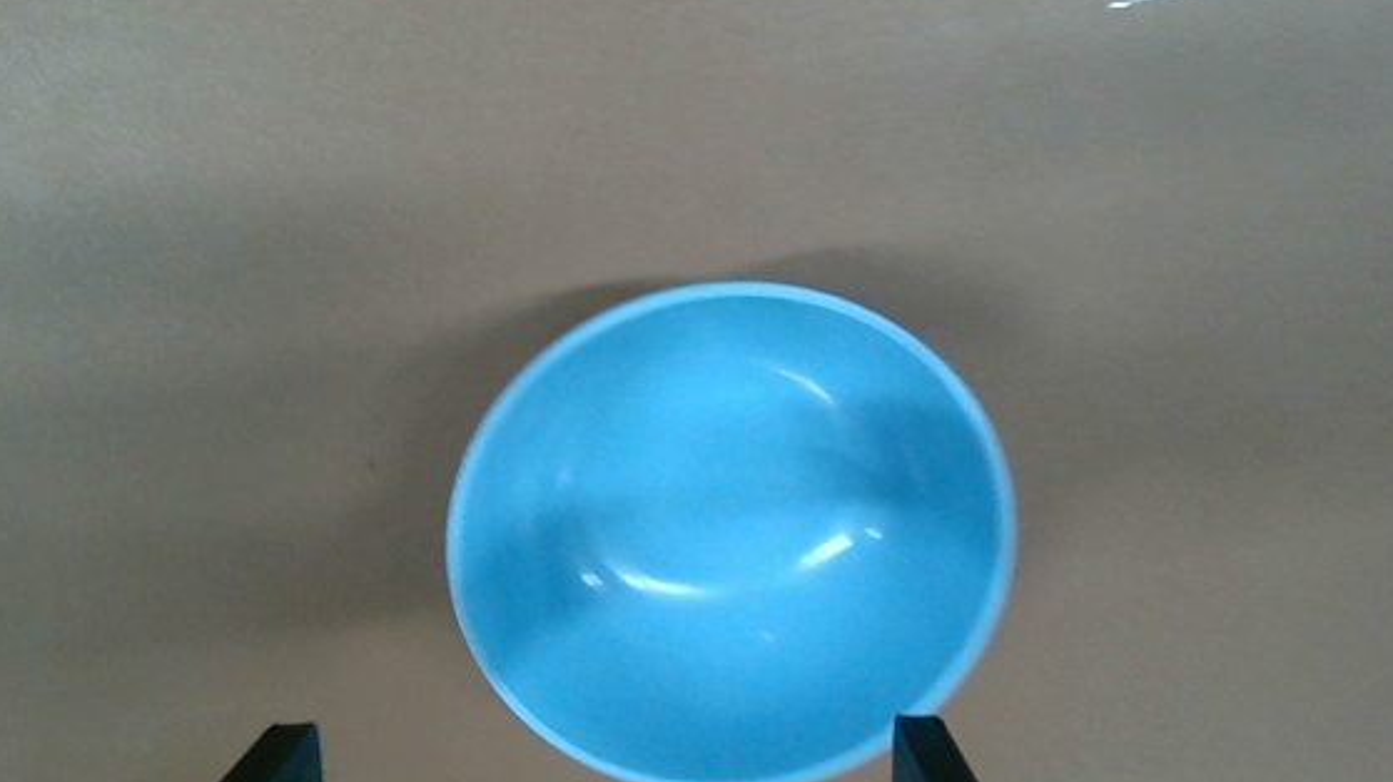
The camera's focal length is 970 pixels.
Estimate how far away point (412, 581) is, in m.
0.290
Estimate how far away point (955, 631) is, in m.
0.245
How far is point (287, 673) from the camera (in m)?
0.297
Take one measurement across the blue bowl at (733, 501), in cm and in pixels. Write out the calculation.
Real size ≈ 13.4 cm
Edge pixels: (449, 539), (1012, 539)
Size in pixels = 1012 - 449 = 563 px
